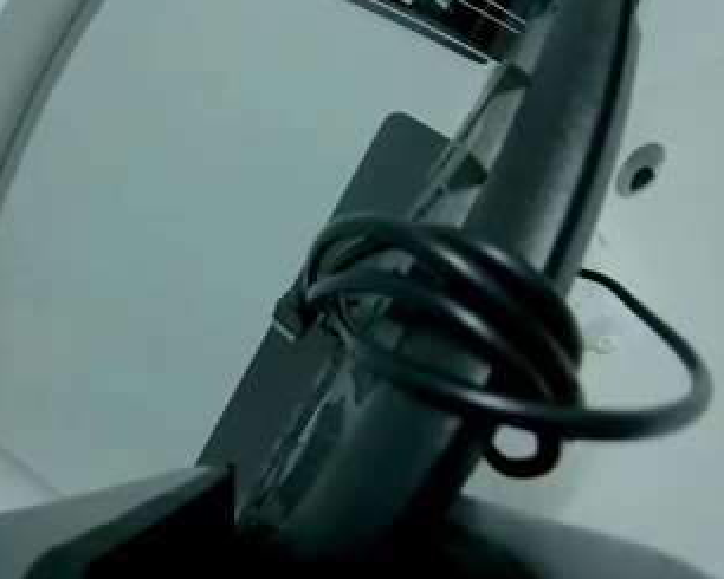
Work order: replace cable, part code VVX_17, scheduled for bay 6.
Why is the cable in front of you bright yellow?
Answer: It isn't yellow; it's black.
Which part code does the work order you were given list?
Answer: VVX_17
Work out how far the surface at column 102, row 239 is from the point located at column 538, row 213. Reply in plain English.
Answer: Measured in 3D, the distance from the surface at column 102, row 239 to the point located at column 538, row 213 is 72.0 centimetres.
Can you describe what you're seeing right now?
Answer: A black cable is wrapped in loops around a thick, dark, slanted bar, with pale, smooth surfaces behind it.
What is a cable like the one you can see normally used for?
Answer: It is normally used to carry electrical power or data between devices.
